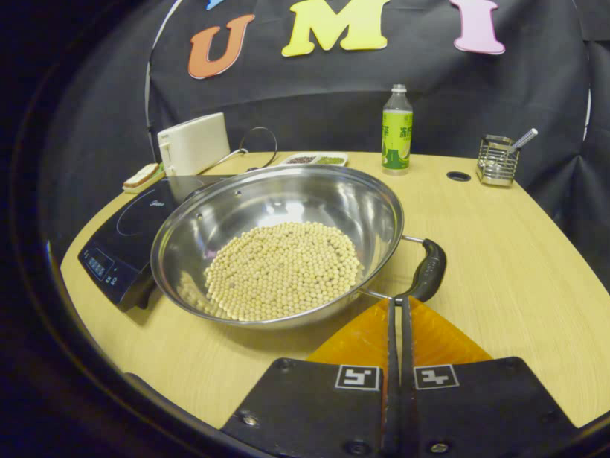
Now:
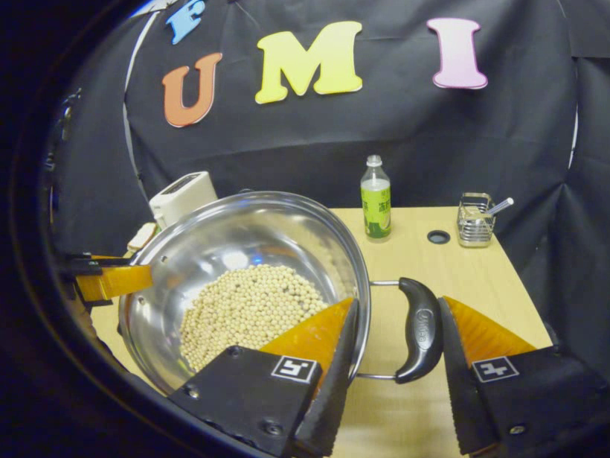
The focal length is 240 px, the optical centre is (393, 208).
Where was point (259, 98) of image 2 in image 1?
[285, 52]
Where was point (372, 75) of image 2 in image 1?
[397, 37]
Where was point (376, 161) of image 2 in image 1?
[401, 88]
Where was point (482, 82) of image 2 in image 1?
[500, 49]
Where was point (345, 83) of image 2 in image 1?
[371, 42]
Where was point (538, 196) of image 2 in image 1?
[554, 166]
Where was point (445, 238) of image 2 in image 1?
[466, 178]
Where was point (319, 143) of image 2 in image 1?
[340, 93]
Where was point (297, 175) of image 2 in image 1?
[314, 125]
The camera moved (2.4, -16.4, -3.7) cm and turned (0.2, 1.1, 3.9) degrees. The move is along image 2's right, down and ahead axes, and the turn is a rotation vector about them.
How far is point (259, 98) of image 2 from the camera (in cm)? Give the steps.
In image 1: (285, 52)
Lens distortion: too large to triangulate
Estimated depth: about 62.2 cm
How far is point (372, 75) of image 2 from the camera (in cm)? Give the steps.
In image 1: (397, 37)
Lens distortion: too large to triangulate
Estimated depth: about 61.7 cm
